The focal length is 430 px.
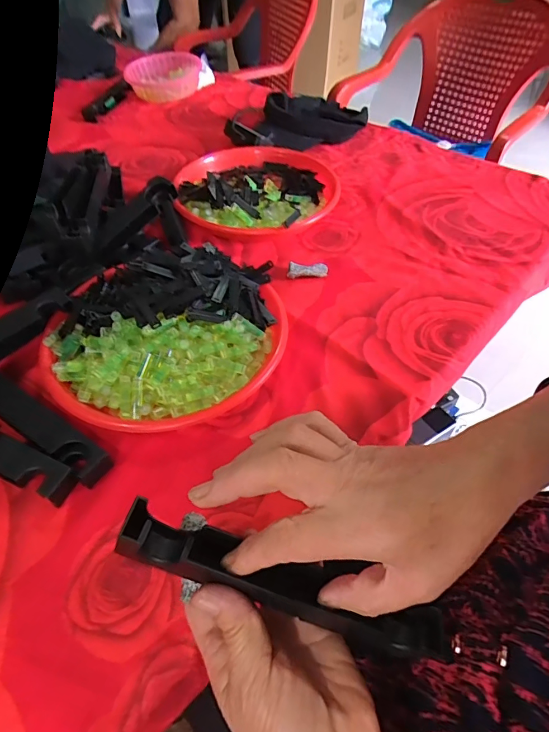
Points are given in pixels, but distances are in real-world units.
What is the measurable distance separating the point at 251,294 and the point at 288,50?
992 millimetres

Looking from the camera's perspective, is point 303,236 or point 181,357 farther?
point 303,236

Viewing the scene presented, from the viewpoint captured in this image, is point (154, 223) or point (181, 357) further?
point (154, 223)

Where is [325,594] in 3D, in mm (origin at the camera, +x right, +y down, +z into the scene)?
(29, 129, 244)

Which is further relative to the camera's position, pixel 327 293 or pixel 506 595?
pixel 327 293

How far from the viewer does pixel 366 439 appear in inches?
16.16

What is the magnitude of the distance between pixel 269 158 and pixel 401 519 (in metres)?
0.666

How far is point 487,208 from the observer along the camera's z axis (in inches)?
26.42

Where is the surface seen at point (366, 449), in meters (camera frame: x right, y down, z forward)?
(0.056, 0.051, 0.261)

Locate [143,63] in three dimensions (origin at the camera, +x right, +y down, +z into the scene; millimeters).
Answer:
(-287, -663, 944)

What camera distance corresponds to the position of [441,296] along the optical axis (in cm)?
53.7

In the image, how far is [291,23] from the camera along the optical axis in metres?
1.098

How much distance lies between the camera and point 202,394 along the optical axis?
0.400 meters

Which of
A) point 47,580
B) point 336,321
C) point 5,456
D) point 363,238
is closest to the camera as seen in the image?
point 47,580

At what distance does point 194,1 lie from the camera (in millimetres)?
1264

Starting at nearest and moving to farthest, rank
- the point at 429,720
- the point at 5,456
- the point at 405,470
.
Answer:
1. the point at 405,470
2. the point at 429,720
3. the point at 5,456

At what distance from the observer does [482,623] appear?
276 mm

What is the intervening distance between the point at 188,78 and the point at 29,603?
1049 millimetres

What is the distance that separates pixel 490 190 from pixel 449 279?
0.265m

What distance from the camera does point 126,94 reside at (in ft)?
3.123

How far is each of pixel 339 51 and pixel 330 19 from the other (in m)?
0.314

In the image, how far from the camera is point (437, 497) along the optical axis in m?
0.225

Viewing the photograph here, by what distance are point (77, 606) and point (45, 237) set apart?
40.6cm
